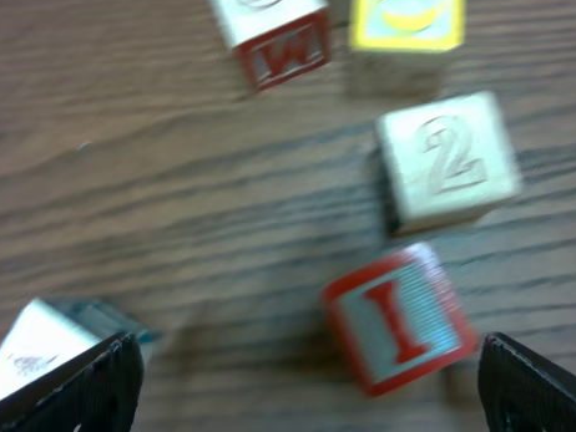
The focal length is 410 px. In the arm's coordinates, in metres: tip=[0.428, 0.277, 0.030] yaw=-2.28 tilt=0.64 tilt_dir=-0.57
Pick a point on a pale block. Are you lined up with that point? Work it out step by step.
Pale block: pixel (407, 23)
Spot straight below the gripper: (319, 337)
Error right in the image: about 0.027 m
Error up in the image: about 0.090 m
Image right, in the arm's axes = (cos(yaw), sin(yaw)) = (cos(-2.28), sin(-2.28)) = (-0.651, -0.759)
Image up, in the arm's axes = (-sin(yaw), cos(yaw)) = (0.759, -0.651)
Move = error right * image right + error up * image up = 0.027 * (-0.651, -0.759) + 0.090 * (0.759, -0.651) = (0.051, -0.079) m
Goal = tip + move = (0.428, 0.277) + (0.051, -0.079) = (0.479, 0.198) m
Distance to move = sqrt(0.051^2 + (-0.079)^2) = 0.094 m
Lined up (within 0.02 m)? 0.094 >= 0.02, so no
